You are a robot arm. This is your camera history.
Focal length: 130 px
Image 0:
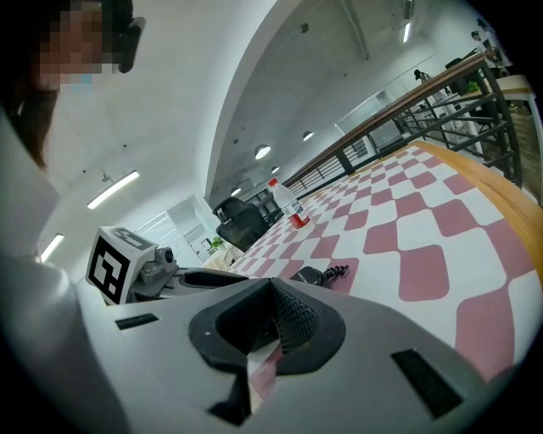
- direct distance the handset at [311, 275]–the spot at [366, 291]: 8 cm
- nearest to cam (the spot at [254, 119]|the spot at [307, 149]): the spot at [254, 119]
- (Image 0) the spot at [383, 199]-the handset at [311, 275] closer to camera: the handset at [311, 275]
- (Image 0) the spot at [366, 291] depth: 14 cm
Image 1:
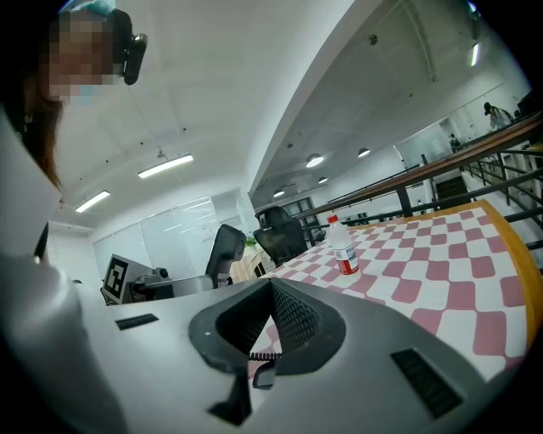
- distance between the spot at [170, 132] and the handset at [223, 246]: 360 cm
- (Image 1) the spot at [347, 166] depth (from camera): 533 cm
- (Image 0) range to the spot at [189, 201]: 334 cm
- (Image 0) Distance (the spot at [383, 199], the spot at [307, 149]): 648 cm
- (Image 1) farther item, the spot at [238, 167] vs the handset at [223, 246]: the spot at [238, 167]
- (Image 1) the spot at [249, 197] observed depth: 419 cm
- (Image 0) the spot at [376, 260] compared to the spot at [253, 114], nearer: the spot at [376, 260]
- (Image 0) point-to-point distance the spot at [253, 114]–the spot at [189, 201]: 307 cm
